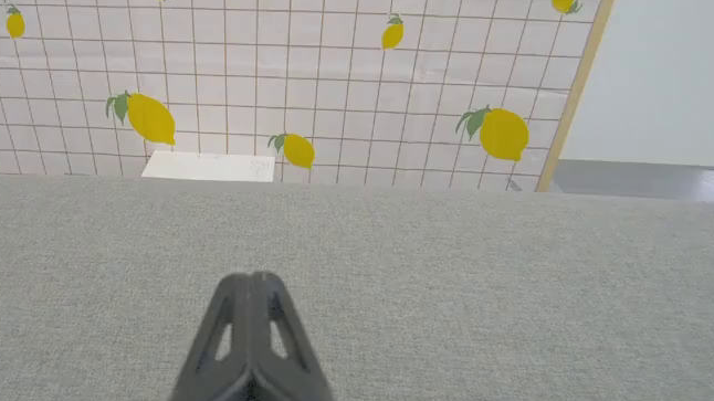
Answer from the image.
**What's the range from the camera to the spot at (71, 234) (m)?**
Depth: 0.358 m.

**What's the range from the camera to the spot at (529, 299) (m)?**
Depth: 0.341 m.

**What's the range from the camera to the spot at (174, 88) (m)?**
Depth: 0.900 m.

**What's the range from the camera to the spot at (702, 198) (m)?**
Depth: 1.323 m.

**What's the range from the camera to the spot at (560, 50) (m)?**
Depth: 0.935 m.

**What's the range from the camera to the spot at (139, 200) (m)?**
Depth: 0.406 m.

